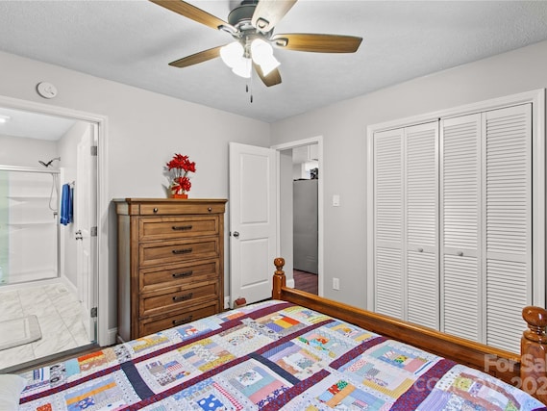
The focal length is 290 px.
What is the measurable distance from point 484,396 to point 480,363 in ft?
1.03

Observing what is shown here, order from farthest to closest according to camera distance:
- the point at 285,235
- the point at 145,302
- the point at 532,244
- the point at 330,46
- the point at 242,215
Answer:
the point at 285,235
the point at 242,215
the point at 145,302
the point at 532,244
the point at 330,46

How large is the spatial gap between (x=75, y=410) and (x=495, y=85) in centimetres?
313

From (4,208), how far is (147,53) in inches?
171

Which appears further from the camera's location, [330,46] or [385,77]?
[385,77]

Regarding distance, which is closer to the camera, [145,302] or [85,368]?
[85,368]

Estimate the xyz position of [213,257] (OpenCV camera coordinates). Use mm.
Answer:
(-602, 525, 2966)

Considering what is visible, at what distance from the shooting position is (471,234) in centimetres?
239

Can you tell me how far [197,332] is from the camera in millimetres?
1482

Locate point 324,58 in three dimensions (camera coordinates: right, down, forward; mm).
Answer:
(403, -1163, 2315)

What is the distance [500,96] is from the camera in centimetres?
224

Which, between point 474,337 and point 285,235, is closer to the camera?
point 474,337

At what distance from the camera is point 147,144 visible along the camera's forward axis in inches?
119

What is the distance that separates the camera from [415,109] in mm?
2726

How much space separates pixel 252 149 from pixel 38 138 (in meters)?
3.81

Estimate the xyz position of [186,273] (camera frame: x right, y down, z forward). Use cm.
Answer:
(-82, 64, 275)

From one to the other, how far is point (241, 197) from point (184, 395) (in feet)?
9.20

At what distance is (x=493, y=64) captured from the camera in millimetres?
2279

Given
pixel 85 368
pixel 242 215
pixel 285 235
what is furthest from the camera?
pixel 285 235

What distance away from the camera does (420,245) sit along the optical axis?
8.84 feet

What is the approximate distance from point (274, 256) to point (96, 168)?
2.35 meters

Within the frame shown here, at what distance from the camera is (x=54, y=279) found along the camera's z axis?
4913 mm

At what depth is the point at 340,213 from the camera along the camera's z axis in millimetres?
3320
